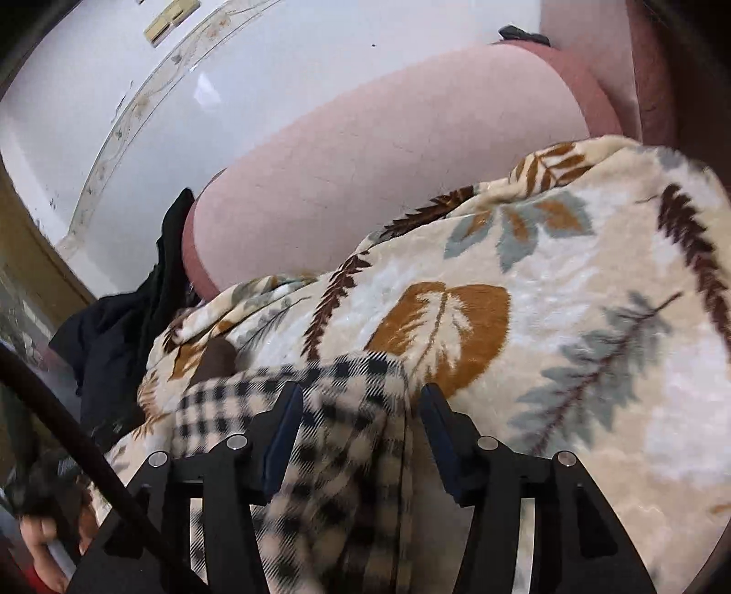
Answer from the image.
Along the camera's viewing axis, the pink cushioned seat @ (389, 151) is 0.305 m out.
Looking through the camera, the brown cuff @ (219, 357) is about 0.315 m away.
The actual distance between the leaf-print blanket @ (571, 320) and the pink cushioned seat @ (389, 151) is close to 0.278 m.
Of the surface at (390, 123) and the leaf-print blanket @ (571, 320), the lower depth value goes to the leaf-print blanket @ (571, 320).
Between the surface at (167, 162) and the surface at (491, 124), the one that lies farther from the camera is the surface at (167, 162).
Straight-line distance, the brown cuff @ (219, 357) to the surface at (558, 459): 0.347 m.
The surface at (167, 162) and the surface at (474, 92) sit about 0.740 m from each other.
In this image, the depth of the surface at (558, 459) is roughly 0.060 m.
